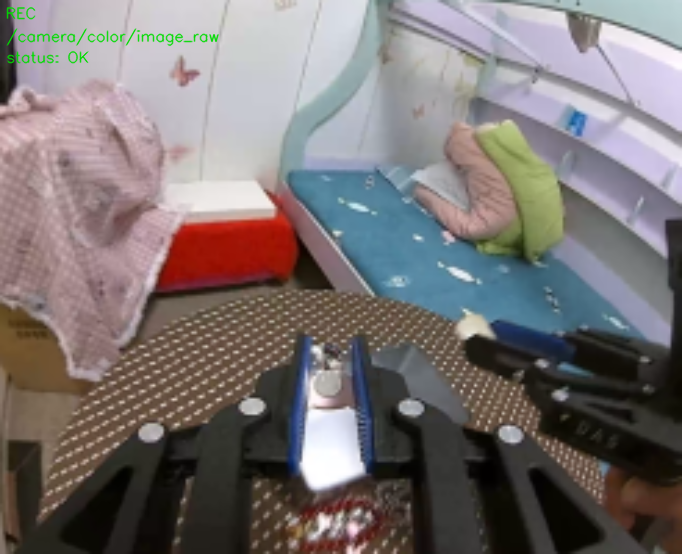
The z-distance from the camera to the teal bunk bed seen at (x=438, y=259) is 1152 mm.
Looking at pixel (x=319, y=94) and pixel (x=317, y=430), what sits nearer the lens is pixel (x=317, y=430).
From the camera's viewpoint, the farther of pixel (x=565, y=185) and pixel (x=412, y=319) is pixel (x=565, y=185).
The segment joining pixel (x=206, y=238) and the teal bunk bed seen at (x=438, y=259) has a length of 854 mm.
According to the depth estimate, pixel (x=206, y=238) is 1143 mm from the camera.
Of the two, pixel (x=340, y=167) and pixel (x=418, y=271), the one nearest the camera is pixel (x=418, y=271).
